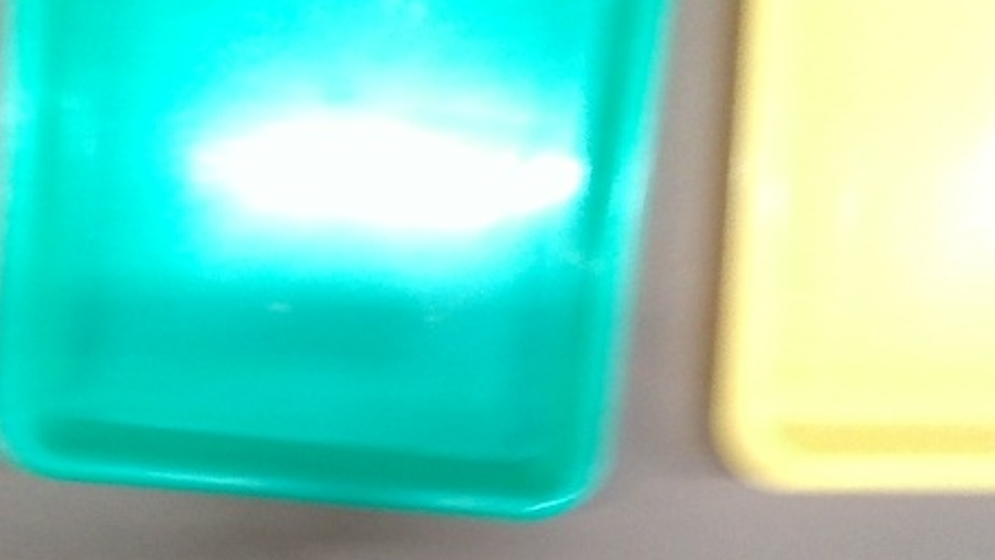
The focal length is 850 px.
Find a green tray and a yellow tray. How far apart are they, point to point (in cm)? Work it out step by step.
Green tray: pixel (328, 104), depth ≈ 35.6 cm
Yellow tray: pixel (932, 297), depth ≈ 39.0 cm
Difference in the image plane ≈ 28.5 cm
Depth difference = 39.0 - 35.6 = 3.4 cm
Straight-line distance = √(difference in the image plane² + depth difference²) = √(28.5² + 3.4²) = 28.7 cm
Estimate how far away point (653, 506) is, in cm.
39.5
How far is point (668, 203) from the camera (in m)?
0.37
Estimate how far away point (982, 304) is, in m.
0.39
